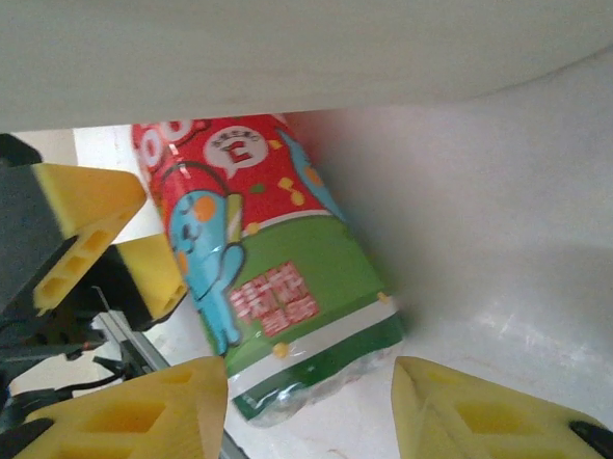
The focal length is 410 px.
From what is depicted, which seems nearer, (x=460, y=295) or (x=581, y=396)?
(x=581, y=396)

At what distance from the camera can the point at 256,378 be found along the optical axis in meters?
0.114

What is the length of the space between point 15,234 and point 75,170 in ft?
0.107

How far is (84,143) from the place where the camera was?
516 mm

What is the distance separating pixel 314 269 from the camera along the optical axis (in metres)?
0.122

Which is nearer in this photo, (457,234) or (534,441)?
(534,441)

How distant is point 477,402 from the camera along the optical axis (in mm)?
71

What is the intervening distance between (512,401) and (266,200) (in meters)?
0.085

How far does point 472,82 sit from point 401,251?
63 mm

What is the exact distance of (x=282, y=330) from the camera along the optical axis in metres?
0.114

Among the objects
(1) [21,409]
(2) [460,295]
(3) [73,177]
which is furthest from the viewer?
(1) [21,409]

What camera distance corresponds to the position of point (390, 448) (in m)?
0.165

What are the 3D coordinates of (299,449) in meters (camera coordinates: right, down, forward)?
(-0.004, 0.120, 0.221)

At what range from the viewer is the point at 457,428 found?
0.062 metres

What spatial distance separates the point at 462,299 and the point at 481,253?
0.66 inches

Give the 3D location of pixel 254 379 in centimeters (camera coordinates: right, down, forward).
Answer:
(-1.5, 4.2, 11.5)

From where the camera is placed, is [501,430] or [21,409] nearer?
[501,430]

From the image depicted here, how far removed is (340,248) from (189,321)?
0.232 meters

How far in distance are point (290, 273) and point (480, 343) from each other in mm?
62

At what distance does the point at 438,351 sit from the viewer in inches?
5.41

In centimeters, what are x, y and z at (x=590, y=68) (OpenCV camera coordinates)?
(6.4, -3.6, 9.1)

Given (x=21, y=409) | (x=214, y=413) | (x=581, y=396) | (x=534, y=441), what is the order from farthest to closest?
(x=21, y=409) → (x=581, y=396) → (x=214, y=413) → (x=534, y=441)

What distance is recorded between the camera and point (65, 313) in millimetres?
207
